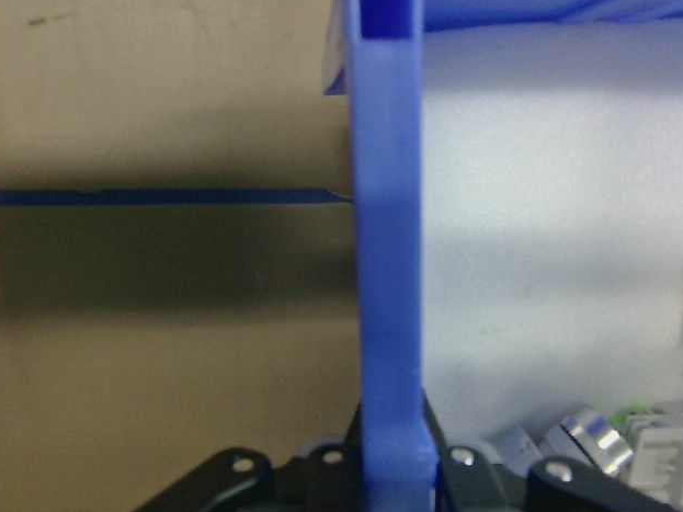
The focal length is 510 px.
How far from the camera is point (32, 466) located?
1.170 ft

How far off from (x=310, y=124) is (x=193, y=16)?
0.295 ft

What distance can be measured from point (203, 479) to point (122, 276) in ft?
0.82

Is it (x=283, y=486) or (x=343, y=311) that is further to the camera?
(x=343, y=311)

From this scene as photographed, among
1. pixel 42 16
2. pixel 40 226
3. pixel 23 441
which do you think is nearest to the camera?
pixel 42 16

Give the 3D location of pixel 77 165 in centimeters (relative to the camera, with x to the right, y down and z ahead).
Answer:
(-16.1, -5.5, 30.8)

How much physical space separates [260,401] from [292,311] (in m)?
0.07

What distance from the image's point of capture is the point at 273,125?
31.1 cm

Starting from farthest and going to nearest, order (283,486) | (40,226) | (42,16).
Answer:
(40,226), (42,16), (283,486)

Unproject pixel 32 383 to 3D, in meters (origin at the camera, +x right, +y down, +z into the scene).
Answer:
(-0.208, 0.085, 0.341)

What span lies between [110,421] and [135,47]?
0.25 m

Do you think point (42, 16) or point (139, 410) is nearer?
point (42, 16)

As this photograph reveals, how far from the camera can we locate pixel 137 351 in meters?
0.34

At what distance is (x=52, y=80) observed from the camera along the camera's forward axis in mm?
296

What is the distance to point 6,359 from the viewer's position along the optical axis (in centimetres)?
33.5

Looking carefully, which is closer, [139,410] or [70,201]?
[70,201]

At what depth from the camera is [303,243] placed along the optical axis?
33.0 cm

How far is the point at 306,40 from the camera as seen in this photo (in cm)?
30.0

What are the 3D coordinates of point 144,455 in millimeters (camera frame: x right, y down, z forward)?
(-140, 141, 360)

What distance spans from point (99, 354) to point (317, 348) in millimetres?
145

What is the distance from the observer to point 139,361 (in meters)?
0.34

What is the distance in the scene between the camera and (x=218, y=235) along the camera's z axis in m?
0.33
